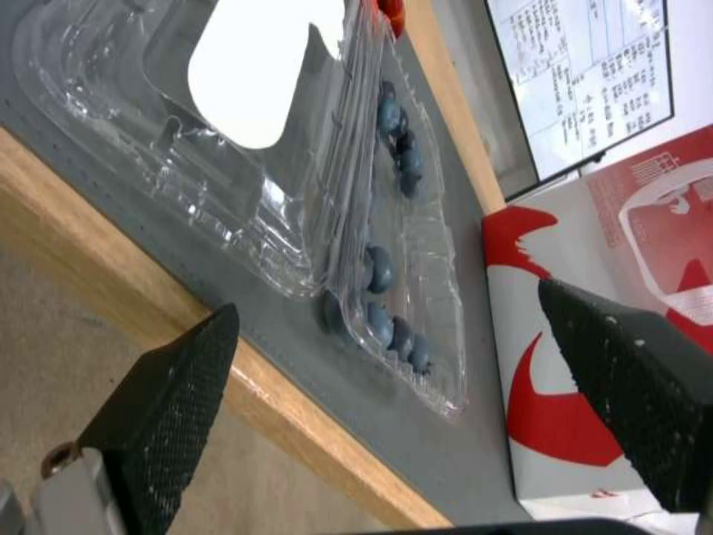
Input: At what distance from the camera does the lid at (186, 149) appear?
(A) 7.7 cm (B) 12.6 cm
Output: (B)
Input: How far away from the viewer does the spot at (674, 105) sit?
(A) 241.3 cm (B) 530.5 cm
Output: (A)
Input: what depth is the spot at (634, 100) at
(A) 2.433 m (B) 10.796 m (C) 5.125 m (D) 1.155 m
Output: (A)
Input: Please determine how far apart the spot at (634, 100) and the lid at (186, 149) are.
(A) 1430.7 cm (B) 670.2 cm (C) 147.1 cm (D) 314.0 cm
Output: (D)
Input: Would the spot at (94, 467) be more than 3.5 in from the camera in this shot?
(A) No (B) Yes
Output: (A)
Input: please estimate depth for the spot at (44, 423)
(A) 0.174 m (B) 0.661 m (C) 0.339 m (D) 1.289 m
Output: (B)
